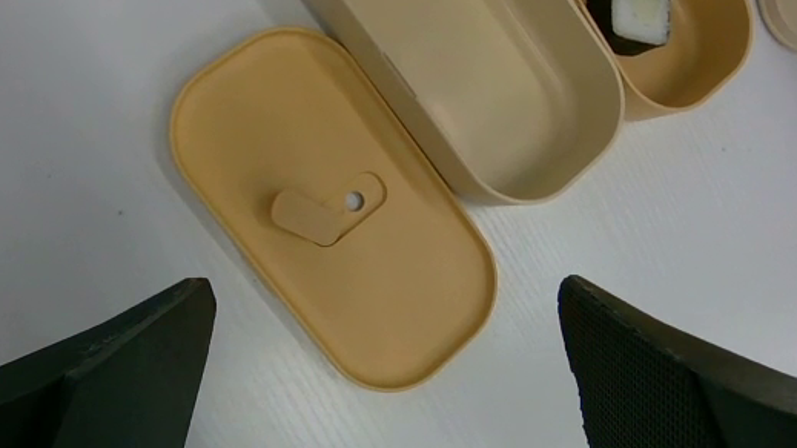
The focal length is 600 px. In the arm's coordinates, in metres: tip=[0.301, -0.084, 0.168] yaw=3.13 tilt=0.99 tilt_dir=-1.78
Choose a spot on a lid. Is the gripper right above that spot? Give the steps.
Lid: pixel (340, 292)
Where the gripper would land: (298, 283)
Error right in the image ≈ 0.020 m
Error up in the image ≈ -0.004 m
Image right, in the arm's axes = (cos(yaw), sin(yaw)) = (cos(3.13), sin(3.13)) = (-1.000, 0.012)
Image up, in the arm's axes = (-sin(yaw), cos(yaw)) = (-0.012, -1.000)
Move = error right × image right + error up × image up = 0.020 × (-1.000, 0.012) + (-0.004) × (-0.012, -1.000) = (-0.020, 0.004) m
Goal = tip + move = (0.301, -0.084) + (-0.020, 0.004) = (0.281, -0.080) m
Length of the move = √((-0.020)² + 0.004²) = 0.02040 m
Lined up (within 0.02 m)? 0.02040 ≥ 0.02, so no
